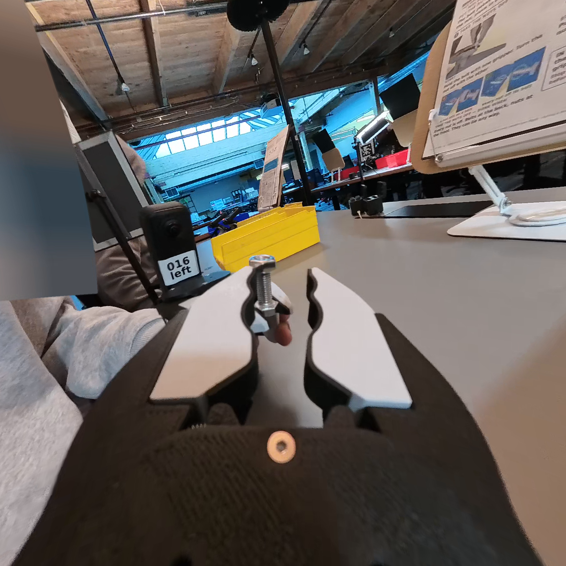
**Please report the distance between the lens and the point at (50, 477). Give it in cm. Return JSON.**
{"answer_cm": 20.4}

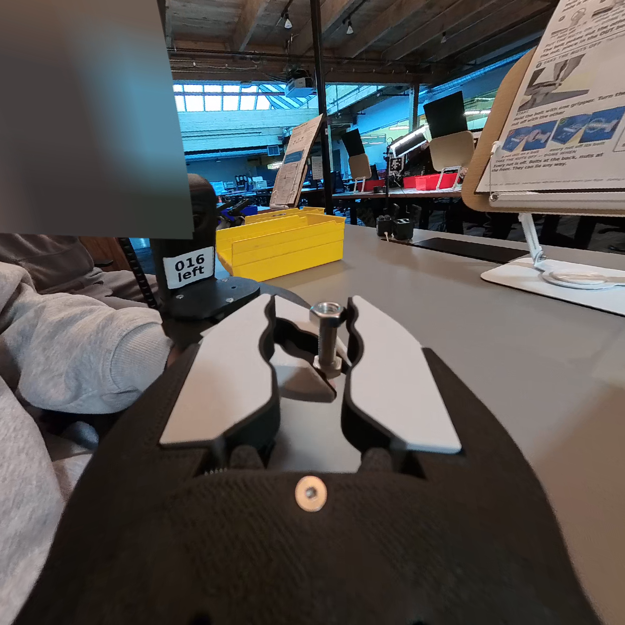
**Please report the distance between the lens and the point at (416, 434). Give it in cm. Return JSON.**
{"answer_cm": 6.6}

